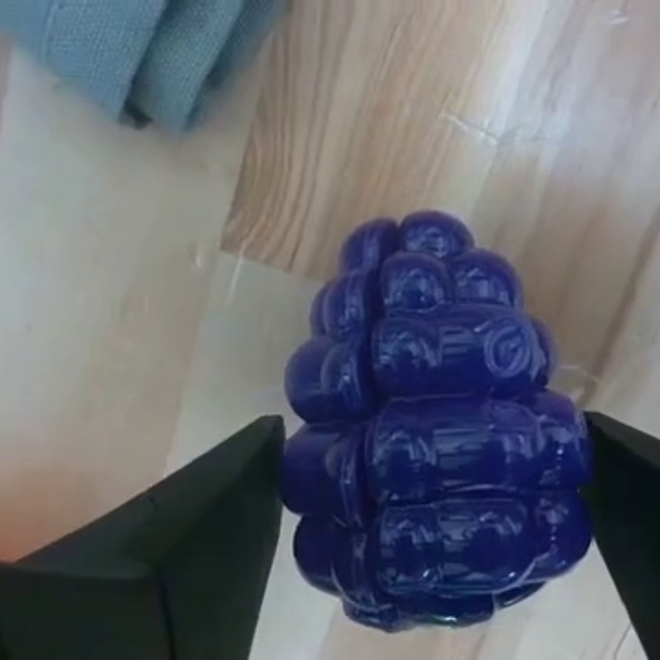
From the image, the width of the grapes near <431, 420> is estimated at 41 mm.
From the look of it, the grapes near <431, 420> are 79 mm from the camera.
The distance between the camera and the cloth near <143, 44> comes out to 89 mm.
The overall length of the grapes near <431, 420> works out to 61 mm.
